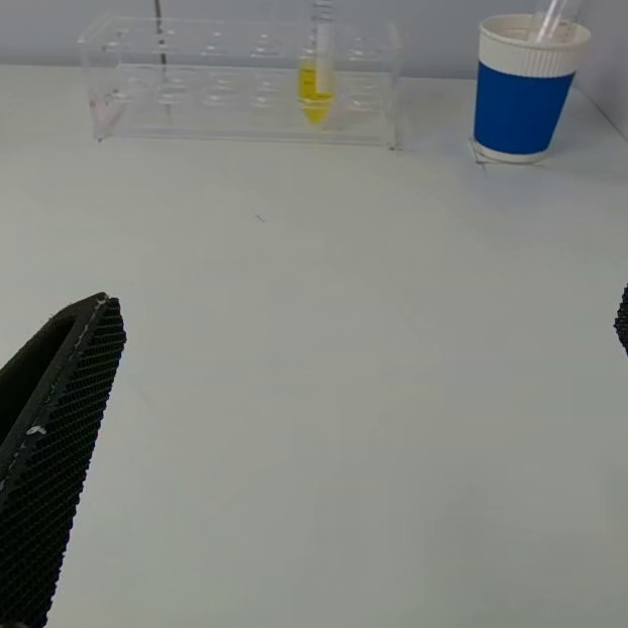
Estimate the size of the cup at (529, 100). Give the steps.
True span ≈ 11.0 cm
Endpoints: (525, 162), (536, 15)
Span in pixels = √((536 − 525)² + (162 − 15)²) = 147 px
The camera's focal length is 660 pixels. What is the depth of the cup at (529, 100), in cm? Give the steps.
Distance = focal length × true span ÷ span in pixels = 660 × 11.0 ÷ 147 = 49.4 cm
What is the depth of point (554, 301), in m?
0.366
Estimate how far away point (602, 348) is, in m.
0.336
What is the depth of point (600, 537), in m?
0.249
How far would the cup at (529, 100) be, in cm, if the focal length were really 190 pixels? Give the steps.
Distance = focal length × true span ÷ span in pixels = 190 × 11.0 ÷ 147 = 14.2 cm
